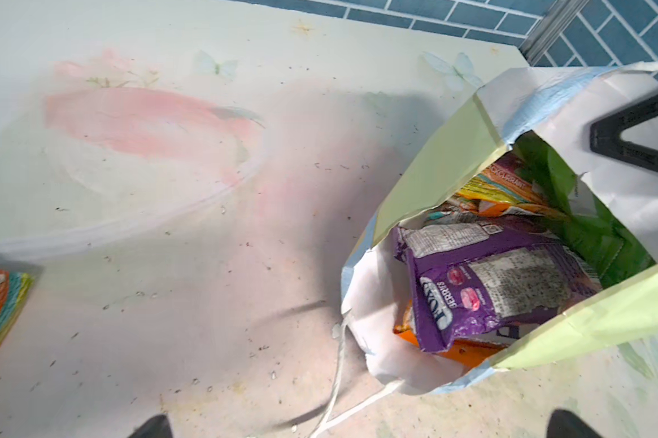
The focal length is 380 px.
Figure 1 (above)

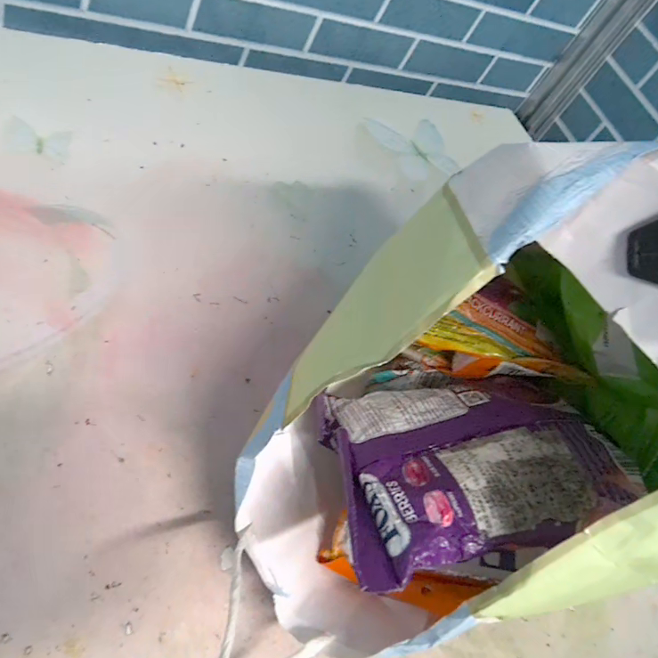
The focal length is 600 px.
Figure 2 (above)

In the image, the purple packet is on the right.
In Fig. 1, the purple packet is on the right.
